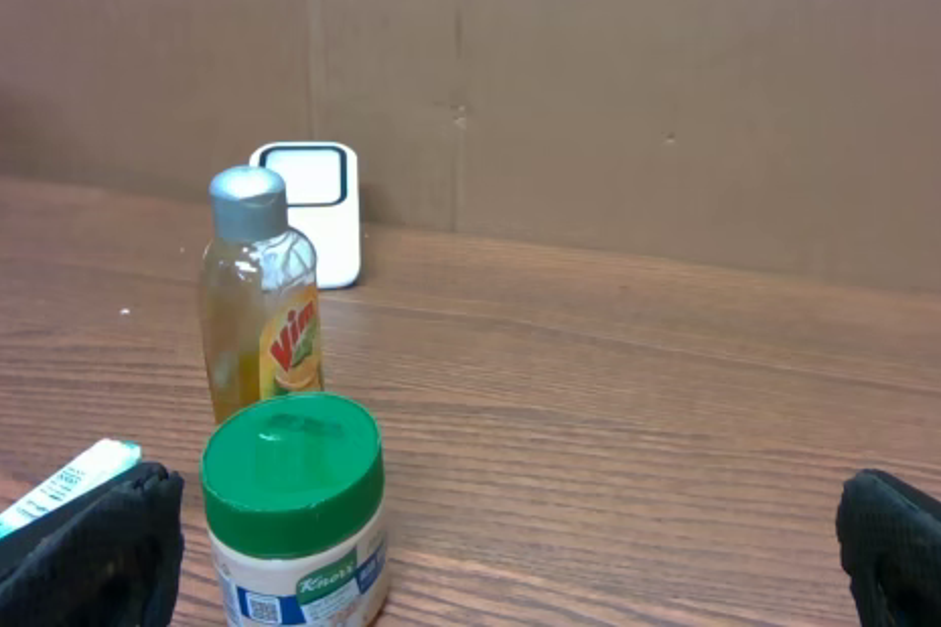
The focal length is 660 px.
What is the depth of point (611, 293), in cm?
55.6
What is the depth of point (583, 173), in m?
0.604
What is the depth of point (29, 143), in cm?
71.8
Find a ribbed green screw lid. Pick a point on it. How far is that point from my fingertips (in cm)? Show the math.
Where the fingertips would meet: at (524, 500), depth ≈ 9.5 cm
Ribbed green screw lid: at (295, 451), depth ≈ 24.6 cm
Ahead = object depth - fingertip depth = 24.6 - 9.5 = 15.1 cm
Right of the fingertips ≈ -8.6 cm
Down from the fingertips ≈ 3.7 cm
Straight-line distance = √(ahead² + right² + down²) = √(15.1² + (-8.6)² + 3.7²) = 17.8 cm
